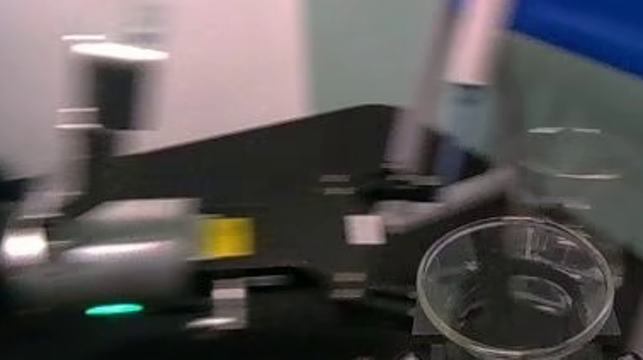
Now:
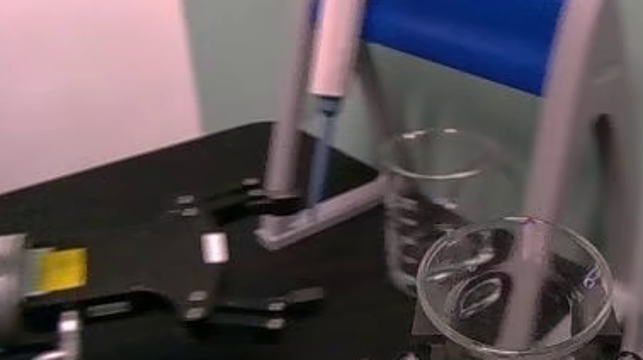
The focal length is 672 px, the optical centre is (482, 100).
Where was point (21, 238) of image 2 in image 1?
[187, 203]
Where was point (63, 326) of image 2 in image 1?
[218, 293]
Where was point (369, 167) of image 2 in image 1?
[485, 159]
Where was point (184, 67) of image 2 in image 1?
[301, 46]
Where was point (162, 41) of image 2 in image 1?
[283, 20]
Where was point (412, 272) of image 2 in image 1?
hidden
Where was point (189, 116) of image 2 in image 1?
[302, 94]
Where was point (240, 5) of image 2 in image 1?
out of view
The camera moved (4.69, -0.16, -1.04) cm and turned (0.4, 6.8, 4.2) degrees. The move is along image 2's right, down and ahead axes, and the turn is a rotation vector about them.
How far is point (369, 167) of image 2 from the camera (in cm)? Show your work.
Match in image 1: (485, 159)
Lens distortion: small
With the camera's turn undone = (485, 159) rotated by (-0.4, -6.8, -4.2) degrees = (409, 167)
Shift in x = 409 − 369 = 40 px
Pixels from centre = 409 − 482 = -73 px
Depth = (focal length × move right − pixels from centre × move ahead) ÷ shift = (672 × 4.69 − (-73) × (-1.04)) ÷ 40 = (3151.68 − 75.92) ÷ 40 = 3075.76 ÷ 40 = 76.9 cm
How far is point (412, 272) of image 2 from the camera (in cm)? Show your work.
Match in image 1: hidden, so can't triangulate
Estimated depth ≈ 53.6 cm
